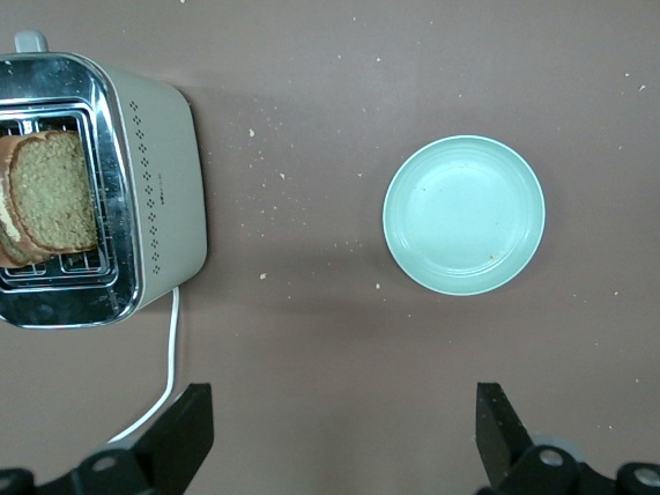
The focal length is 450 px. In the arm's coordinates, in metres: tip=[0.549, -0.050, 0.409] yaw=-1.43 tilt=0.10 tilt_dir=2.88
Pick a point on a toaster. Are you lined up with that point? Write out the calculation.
Toaster: pixel (132, 122)
Spot straight below the gripper: (377, 214)
Gap right in the picture ≈ -0.220 m
Gap up in the picture ≈ 0.113 m
Picture right, in the arm's axes = (cos(yaw), sin(yaw)) = (cos(-1.43), sin(-1.43)) = (0.140, -0.990)
Picture up, in the arm's axes = (-sin(yaw), cos(yaw)) = (0.990, 0.140)
Move = gap right × picture right + gap up × picture up = -0.220 × (0.140, -0.990) + 0.113 × (0.990, 0.140) = (0.081, 0.234) m
Target = tip + move = (0.549, -0.050) + (0.081, 0.234) = (0.630, 0.184) m
Distance to move = √(0.081² + 0.234²) = 0.248 m
Lined up (within 0.02 m)? 0.248 ≥ 0.02, so no
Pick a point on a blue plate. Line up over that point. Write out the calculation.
Blue plate: pixel (464, 211)
Spot straight below the gripper: (377, 214)
Gap right in the picture ≈ 0.109 m
Gap up in the picture ≈ 0.004 m
Picture right, in the arm's axes = (cos(yaw), sin(yaw)) = (cos(-1.43), sin(-1.43)) = (0.140, -0.990)
Picture up, in the arm's axes = (-sin(yaw), cos(yaw)) = (0.990, 0.140)
Move = gap right × picture right + gap up × picture up = 0.109 × (0.140, -0.990) + 0.004 × (0.990, 0.140) = (0.019, -0.107) m
Target = tip + move = (0.549, -0.050) + (0.019, -0.107) = (0.568, -0.157) m
Distance to move = √(0.019² + (-0.107)²) = 0.109 m
Lined up before moving (within 0.02 m)? 0.109 ≥ 0.02, so no
